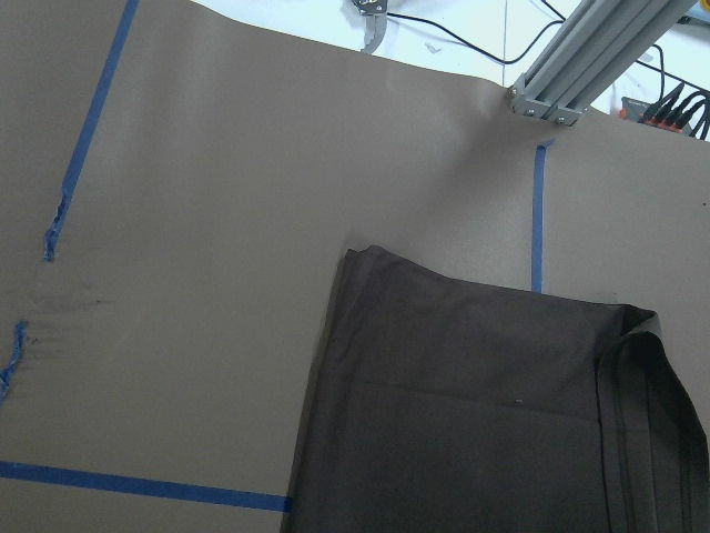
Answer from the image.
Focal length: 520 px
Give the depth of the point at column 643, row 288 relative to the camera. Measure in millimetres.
Roughly 480 millimetres.
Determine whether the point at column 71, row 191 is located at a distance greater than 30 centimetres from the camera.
Yep.
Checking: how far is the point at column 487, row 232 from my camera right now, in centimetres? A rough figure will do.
Roughly 47 centimetres.
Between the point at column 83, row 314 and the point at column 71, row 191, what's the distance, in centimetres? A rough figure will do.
Roughly 10 centimetres.
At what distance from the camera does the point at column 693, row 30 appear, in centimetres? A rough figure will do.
Roughly 76 centimetres.
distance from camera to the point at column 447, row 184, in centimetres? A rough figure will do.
Roughly 47 centimetres.
